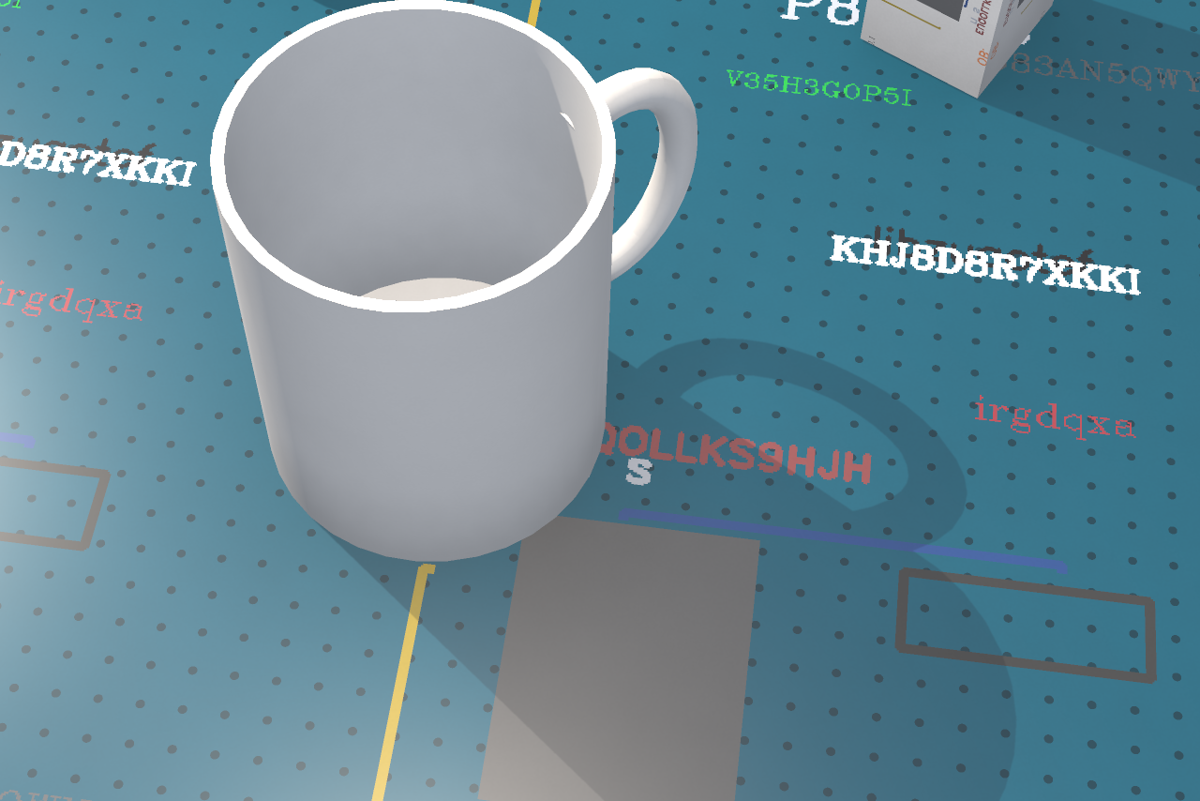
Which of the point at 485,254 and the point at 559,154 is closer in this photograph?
the point at 559,154

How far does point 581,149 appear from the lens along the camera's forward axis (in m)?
0.49

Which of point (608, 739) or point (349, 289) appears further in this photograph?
point (349, 289)

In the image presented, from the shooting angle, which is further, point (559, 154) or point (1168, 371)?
point (1168, 371)

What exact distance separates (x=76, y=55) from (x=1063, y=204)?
0.30 metres

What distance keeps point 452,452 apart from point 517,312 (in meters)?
0.05

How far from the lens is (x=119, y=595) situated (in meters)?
0.52

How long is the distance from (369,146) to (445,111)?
0.02 m

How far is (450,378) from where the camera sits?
45.7 centimetres

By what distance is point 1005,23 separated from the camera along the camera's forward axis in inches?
23.50

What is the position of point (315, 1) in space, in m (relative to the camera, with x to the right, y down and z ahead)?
(-0.088, -0.123, 0.632)

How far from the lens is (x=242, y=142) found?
474 mm

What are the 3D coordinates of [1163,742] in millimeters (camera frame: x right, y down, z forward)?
(139, 84, 504)

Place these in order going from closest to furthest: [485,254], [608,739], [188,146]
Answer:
1. [608,739]
2. [485,254]
3. [188,146]

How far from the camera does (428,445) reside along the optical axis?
18.86 inches

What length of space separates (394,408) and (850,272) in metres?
0.17

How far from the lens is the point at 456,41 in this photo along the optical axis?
490 mm

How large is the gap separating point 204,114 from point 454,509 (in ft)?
0.56

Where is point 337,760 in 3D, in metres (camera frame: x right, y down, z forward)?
(-0.064, 0.087, 0.497)

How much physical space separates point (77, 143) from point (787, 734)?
0.27 metres

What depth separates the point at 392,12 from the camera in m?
0.48

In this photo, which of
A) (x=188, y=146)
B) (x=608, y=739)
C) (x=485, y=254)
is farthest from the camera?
(x=188, y=146)

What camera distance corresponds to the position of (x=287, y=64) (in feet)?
1.57
